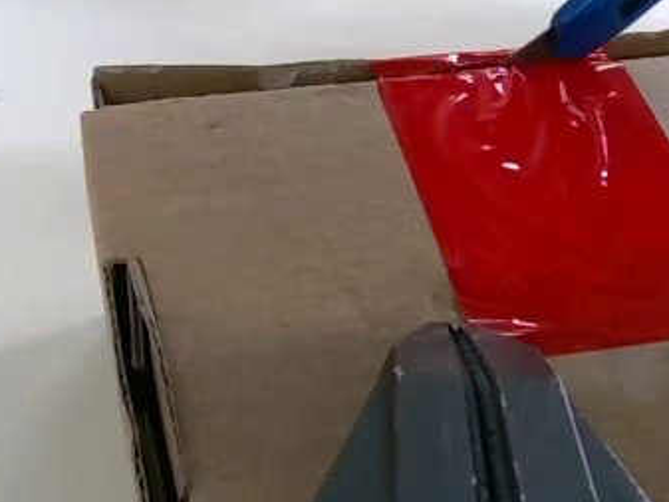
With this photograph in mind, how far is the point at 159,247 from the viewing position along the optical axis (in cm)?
11.2

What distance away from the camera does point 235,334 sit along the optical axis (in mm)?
105

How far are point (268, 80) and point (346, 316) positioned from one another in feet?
0.154

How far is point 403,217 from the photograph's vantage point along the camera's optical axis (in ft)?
0.389

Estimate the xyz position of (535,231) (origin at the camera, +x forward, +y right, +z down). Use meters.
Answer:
(0.120, 0.031, -0.003)

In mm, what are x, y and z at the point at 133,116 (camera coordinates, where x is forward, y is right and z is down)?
(125, -31, -21)

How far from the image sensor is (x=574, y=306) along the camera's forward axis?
11.3 centimetres

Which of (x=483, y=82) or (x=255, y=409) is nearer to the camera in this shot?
(x=255, y=409)

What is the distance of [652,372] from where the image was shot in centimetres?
10.7

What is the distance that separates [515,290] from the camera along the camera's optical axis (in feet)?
0.372

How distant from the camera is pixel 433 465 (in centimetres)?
6.4

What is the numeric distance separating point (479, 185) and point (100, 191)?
0.188 ft

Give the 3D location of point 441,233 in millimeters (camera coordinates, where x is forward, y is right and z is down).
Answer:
(118, 16, -3)

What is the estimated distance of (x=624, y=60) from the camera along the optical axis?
0.146 metres

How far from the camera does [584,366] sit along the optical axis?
0.107m

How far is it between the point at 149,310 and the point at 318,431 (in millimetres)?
28

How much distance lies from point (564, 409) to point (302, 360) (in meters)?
0.042

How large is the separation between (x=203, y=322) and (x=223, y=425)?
0.015 m

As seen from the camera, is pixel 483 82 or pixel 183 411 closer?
pixel 183 411
